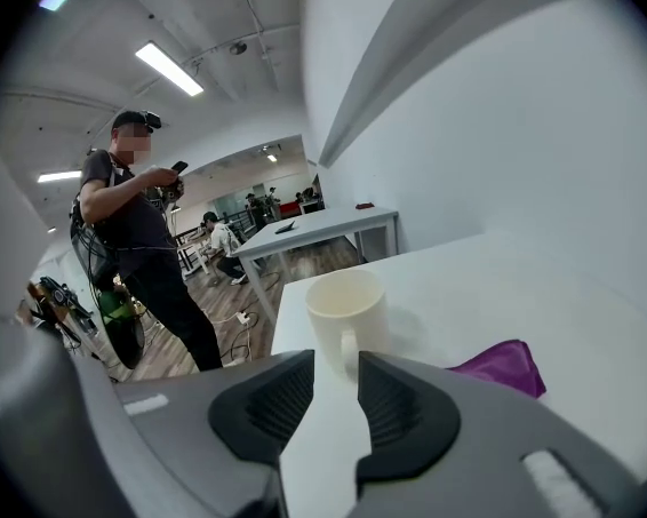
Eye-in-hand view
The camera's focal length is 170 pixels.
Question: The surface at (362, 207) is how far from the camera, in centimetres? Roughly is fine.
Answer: 128cm.

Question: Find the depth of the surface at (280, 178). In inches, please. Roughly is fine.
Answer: 167in.

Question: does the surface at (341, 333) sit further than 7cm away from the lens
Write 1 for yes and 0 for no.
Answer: 1

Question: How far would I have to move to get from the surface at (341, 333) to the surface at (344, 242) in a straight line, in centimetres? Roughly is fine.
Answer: 281cm.

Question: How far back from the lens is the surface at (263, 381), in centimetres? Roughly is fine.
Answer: 6cm.

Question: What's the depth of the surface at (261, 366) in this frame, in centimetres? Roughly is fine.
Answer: 7cm.

